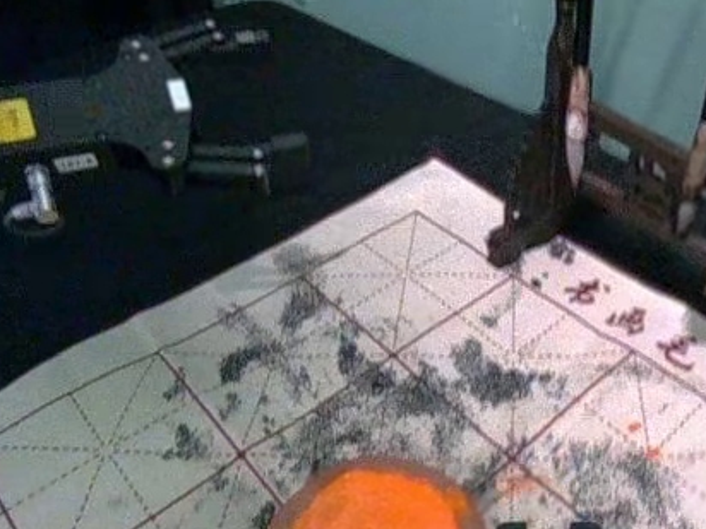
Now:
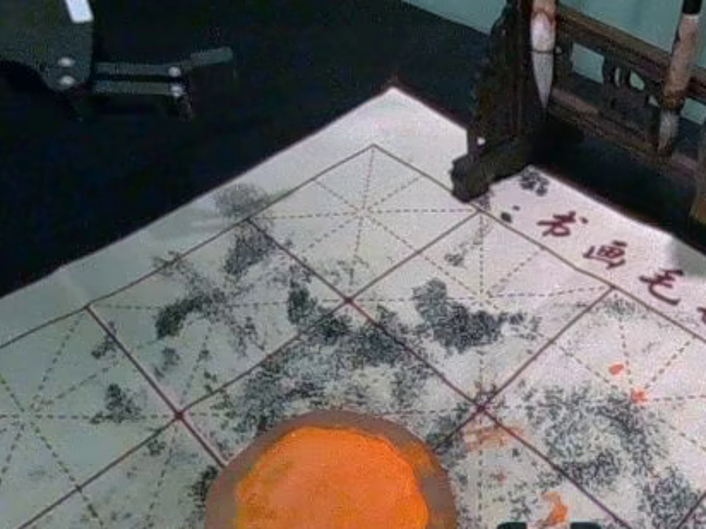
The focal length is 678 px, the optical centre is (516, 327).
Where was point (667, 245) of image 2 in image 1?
[682, 314]
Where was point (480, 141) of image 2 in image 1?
[516, 214]
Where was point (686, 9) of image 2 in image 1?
[704, 116]
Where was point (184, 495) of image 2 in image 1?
[245, 527]
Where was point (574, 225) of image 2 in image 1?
[598, 292]
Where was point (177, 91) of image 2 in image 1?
[259, 171]
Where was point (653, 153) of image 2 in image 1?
[672, 234]
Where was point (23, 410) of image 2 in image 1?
[103, 444]
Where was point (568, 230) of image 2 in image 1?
[592, 297]
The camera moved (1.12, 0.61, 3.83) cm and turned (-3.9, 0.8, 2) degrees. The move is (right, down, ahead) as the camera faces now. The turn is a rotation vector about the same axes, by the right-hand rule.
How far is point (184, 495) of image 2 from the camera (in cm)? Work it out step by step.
Same point in image 1: (245, 527)
Lens distortion: small
Without the rotation = (245, 527) rotated by (3.9, -0.8, -2) degrees = (245, 488)
Disparity in x = 245 - 184 = 61 px
Pixels from centre = 245 - 516 = -271 px
Depth = (focal length * move right - pixels from centre * move ahead) / disparity = (678 * 1.12 - (-271) * 3.83) / 61 = (759.36 - (-1037.93)) / 61 = 1797.29 / 61 = 29.5 cm
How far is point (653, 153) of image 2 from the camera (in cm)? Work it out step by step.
Same point in image 1: (672, 234)
Lens distortion: small
Without the rotation = (672, 234) rotated by (3.9, -0.8, -2) degrees = (660, 182)
Disparity in y = 182 - 153 = 29 px
Pixels from centre = 182 - 327 = -145 px
Depth = (focal length * move down - pixels from centre * move ahead) / disparity = (678 * 0.61 - (-145) * 3.83) / 29 = (413.58 - (-555.35)) / 29 = 968.93 / 29 = 33.4 cm
